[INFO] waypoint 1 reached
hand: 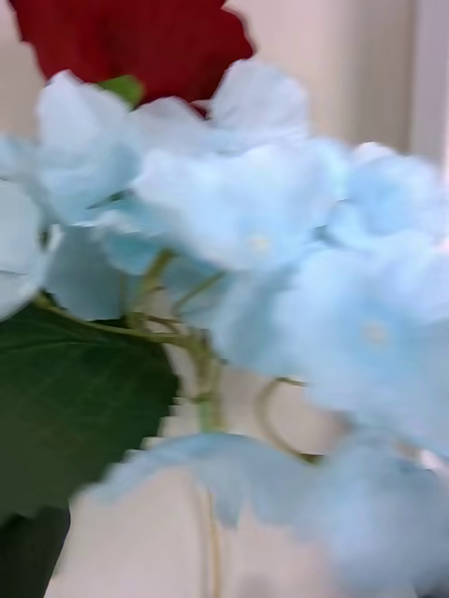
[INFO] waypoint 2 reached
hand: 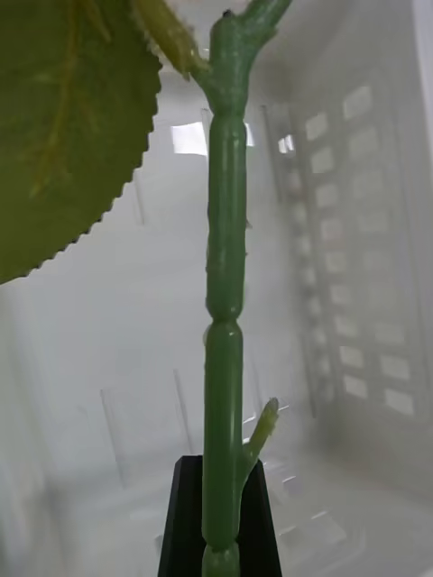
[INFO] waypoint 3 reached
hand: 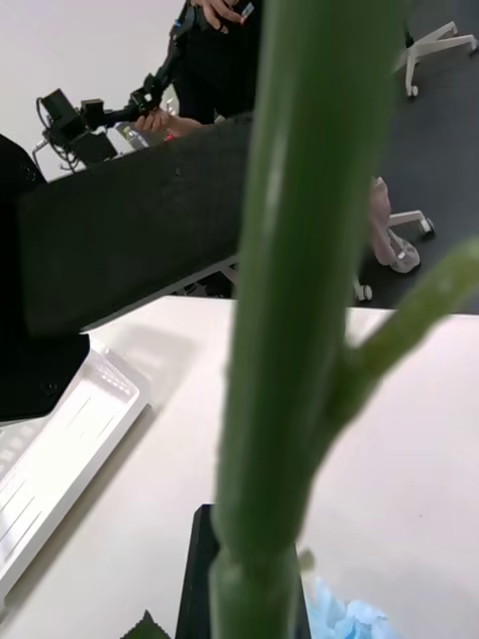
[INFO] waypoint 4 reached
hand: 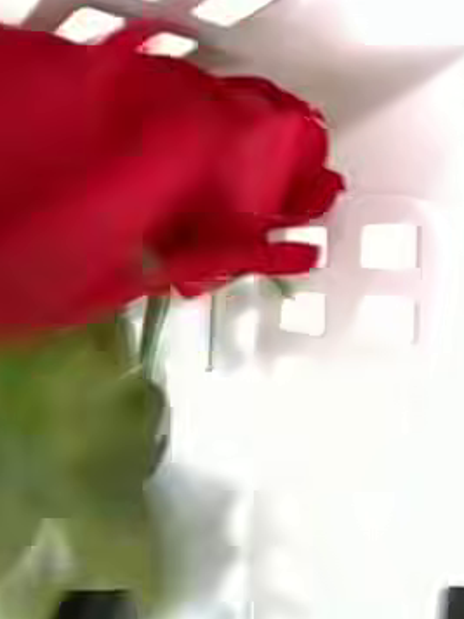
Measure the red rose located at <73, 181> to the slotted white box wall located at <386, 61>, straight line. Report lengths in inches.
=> Around 4.5in.
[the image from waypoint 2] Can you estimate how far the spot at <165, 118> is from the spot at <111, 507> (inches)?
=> The distance is about 10.8in.
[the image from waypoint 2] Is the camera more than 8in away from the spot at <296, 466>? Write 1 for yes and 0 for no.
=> 1
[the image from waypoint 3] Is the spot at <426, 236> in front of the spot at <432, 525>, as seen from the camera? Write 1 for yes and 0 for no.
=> 0
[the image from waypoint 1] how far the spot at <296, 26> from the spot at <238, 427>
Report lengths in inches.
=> Close to 7.9in.
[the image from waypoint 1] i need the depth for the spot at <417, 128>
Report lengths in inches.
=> The spot at <417, 128> sits about 6.8in away.
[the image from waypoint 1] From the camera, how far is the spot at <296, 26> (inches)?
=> Around 6.4in.
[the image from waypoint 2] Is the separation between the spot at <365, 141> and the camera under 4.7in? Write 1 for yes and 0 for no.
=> 0
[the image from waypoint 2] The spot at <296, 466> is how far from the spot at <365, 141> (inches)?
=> Around 9.7in, point to point.
